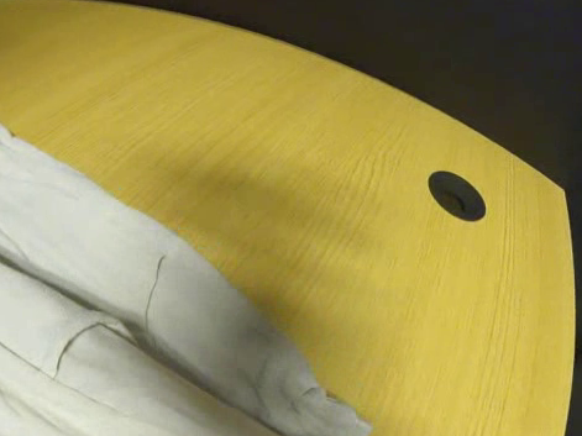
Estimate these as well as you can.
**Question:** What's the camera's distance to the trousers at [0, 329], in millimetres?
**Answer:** 132 mm

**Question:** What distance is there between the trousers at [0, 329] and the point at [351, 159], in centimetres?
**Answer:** 27.4 cm

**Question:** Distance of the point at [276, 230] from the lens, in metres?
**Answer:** 0.245 m

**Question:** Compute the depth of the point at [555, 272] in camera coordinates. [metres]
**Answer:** 0.308 m

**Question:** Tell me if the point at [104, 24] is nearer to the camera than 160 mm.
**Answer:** no

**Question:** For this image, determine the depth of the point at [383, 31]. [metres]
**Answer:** 0.361 m

